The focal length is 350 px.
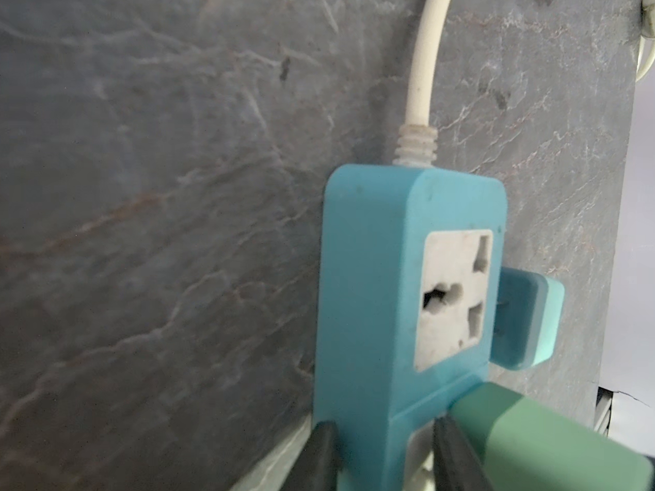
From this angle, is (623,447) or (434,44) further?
(434,44)

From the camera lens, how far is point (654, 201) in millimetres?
315

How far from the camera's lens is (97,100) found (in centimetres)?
6.8

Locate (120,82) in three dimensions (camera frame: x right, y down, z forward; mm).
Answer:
(-37, -28, 69)

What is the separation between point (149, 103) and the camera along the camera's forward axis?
0.072m

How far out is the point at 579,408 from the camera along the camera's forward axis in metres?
0.317

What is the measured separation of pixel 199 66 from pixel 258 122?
0.015 meters

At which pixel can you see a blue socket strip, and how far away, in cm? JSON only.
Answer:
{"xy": [370, 269], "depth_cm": 8.1}

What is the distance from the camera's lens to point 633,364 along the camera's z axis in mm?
393

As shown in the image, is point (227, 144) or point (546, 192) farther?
point (546, 192)

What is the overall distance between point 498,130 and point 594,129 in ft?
0.492

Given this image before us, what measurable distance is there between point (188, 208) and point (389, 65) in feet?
0.232

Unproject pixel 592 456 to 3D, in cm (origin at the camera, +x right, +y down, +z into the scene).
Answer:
(6.3, 4.7, 7.4)

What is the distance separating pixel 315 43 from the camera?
90 millimetres

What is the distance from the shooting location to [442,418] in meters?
0.088

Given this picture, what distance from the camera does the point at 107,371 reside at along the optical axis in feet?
0.248

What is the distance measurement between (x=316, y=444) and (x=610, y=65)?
318 mm

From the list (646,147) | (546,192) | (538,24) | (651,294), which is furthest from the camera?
(651,294)
